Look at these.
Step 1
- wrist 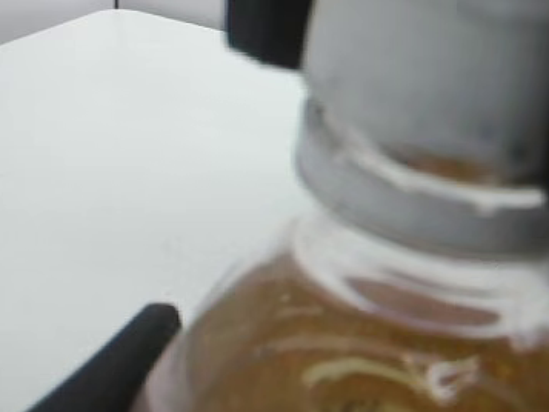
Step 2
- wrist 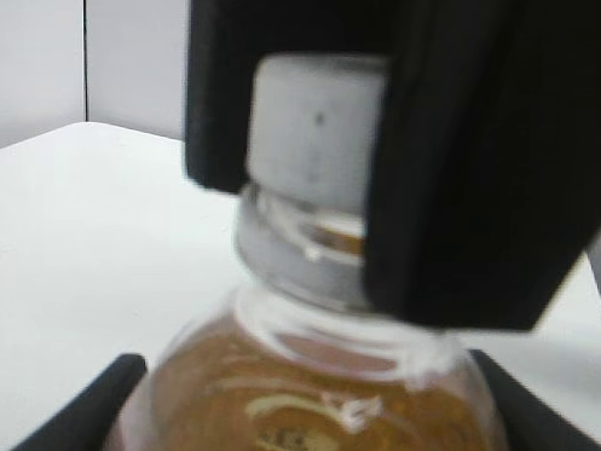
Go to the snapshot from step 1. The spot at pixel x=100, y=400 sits 9cm from the camera.
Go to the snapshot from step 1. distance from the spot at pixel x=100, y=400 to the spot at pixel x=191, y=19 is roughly 66cm
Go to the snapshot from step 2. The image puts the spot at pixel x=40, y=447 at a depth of 8cm.
